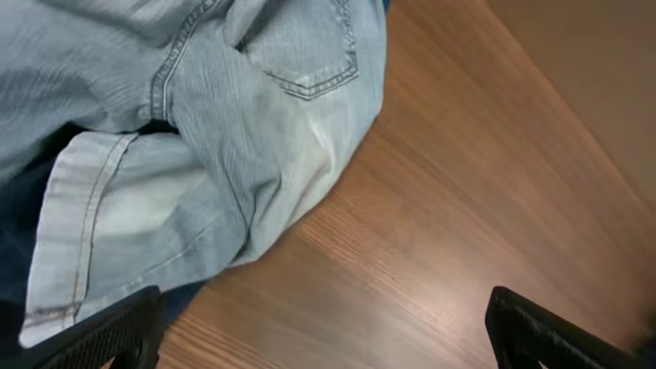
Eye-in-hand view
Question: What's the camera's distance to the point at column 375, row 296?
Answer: It's about 38.1 centimeters away.

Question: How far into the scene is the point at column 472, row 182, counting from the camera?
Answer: 42.8 centimeters.

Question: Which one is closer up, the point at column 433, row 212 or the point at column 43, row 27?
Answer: The point at column 43, row 27 is closer to the camera.

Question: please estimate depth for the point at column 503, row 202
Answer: That's 45.1 centimeters.

